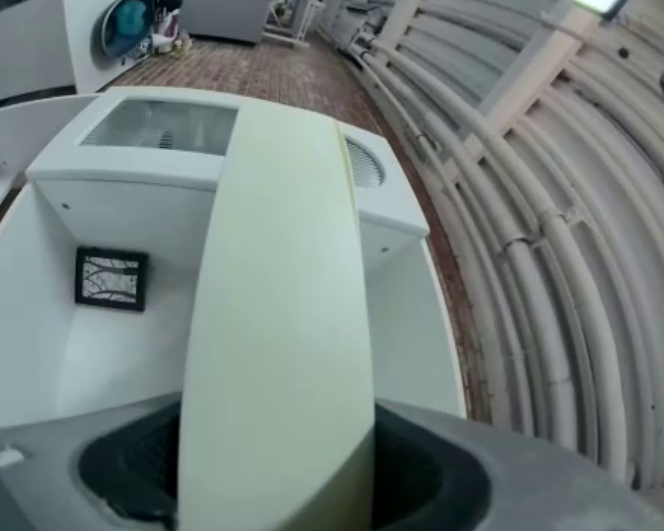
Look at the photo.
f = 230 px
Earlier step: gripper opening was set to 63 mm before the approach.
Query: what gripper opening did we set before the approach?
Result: The gripper opening was set to 63 mm.
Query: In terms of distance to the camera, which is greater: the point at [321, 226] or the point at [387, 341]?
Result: the point at [387, 341]
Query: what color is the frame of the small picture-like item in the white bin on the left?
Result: The frame is black.
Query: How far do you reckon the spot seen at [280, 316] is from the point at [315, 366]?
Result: 26 mm
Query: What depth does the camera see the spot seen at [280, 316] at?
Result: 94 mm
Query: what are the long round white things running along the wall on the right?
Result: Pipes
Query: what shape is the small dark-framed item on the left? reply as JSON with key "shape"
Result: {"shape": "rectangular"}
